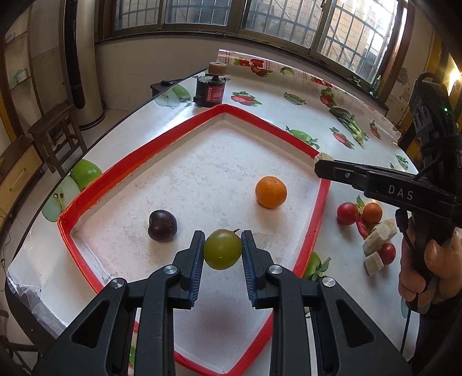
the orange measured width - 3.5 cm.
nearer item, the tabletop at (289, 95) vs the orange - The orange.
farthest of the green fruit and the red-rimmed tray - The red-rimmed tray.
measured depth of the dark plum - 14.2 cm.
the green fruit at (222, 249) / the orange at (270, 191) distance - 9.6 cm.
